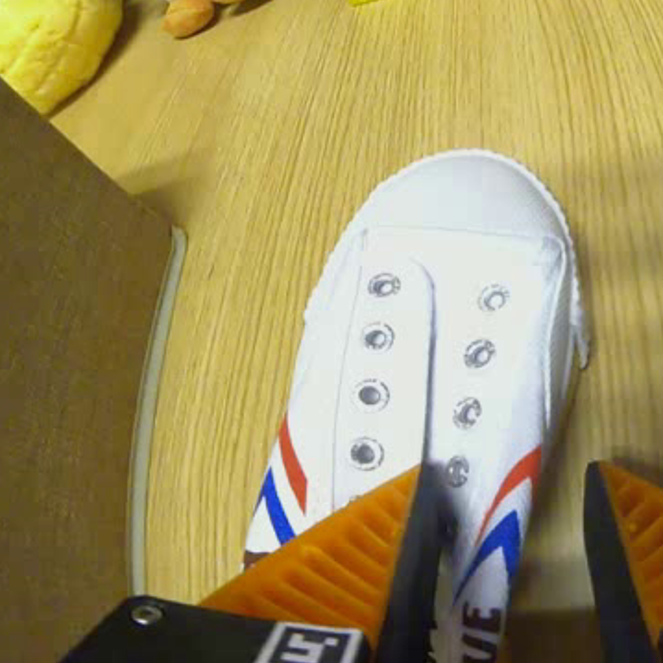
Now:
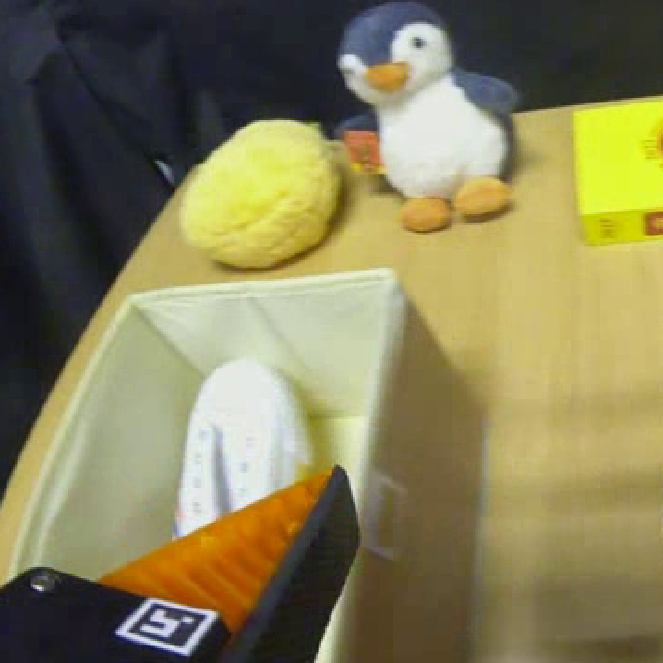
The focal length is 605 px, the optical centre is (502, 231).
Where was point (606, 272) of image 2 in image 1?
[370, 30]
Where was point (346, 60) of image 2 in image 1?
out of view
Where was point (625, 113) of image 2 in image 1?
out of view
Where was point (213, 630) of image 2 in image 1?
on the gripper
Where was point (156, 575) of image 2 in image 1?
on the gripper
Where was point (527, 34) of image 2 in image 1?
out of view
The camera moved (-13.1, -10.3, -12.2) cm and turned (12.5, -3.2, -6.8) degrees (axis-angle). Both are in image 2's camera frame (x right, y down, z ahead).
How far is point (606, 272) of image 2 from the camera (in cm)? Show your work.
Match in image 1: (370, 30)
Lens distortion: too large to triangulate
Depth by eye ~ 48.5 cm
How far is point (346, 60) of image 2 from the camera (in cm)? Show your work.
Match in image 1: out of view, so can't triangulate
Depth by eye ~ 50.3 cm
